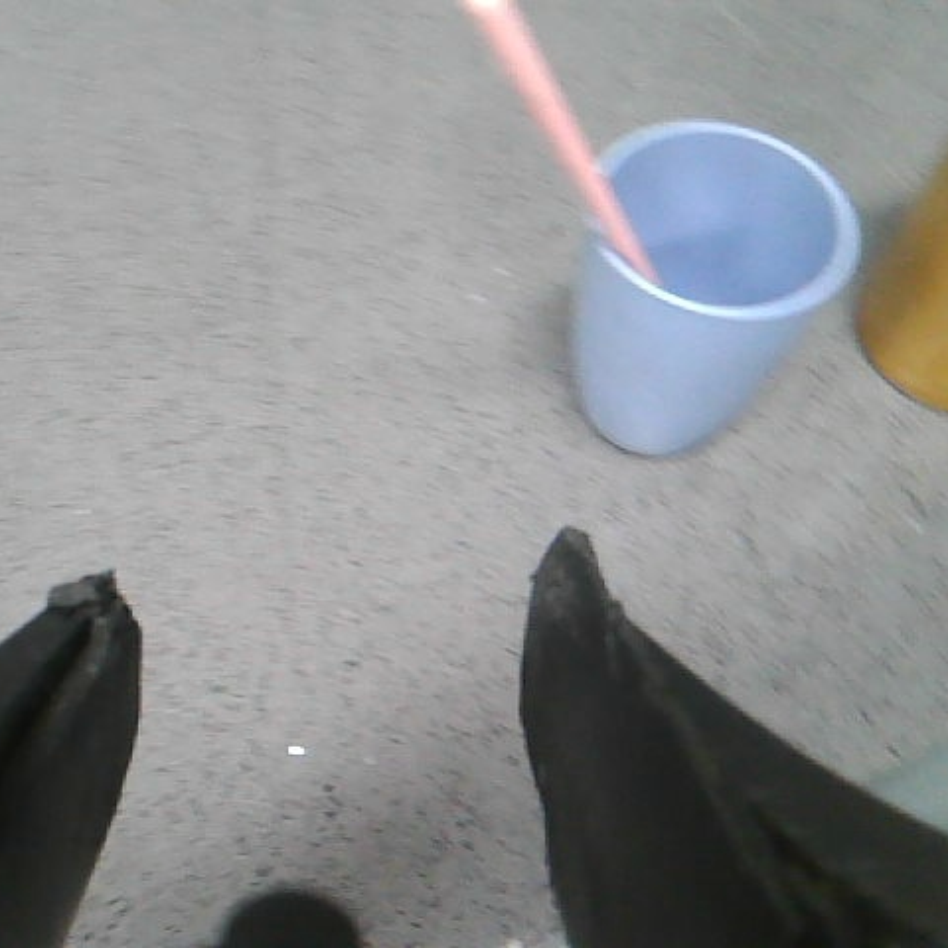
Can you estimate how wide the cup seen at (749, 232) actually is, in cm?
roughly 6.9 centimetres
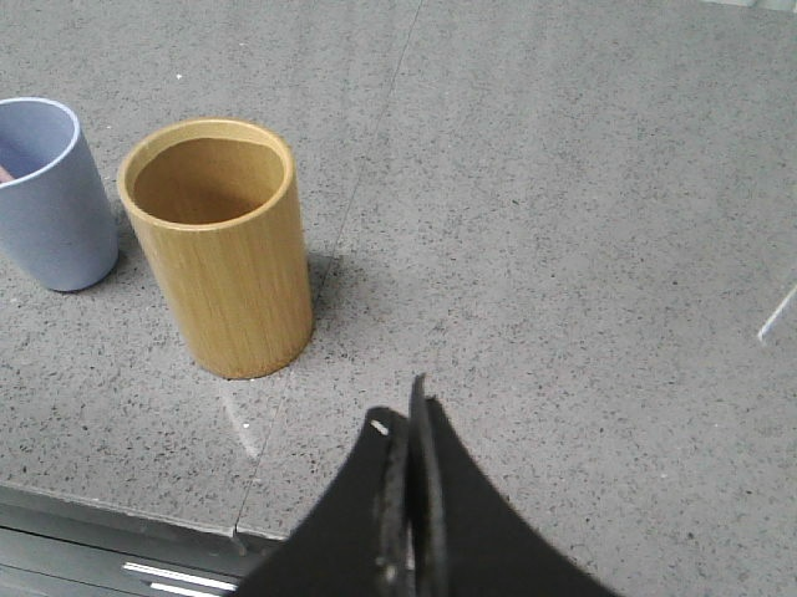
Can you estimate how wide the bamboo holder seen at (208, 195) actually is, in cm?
roughly 7.8 centimetres
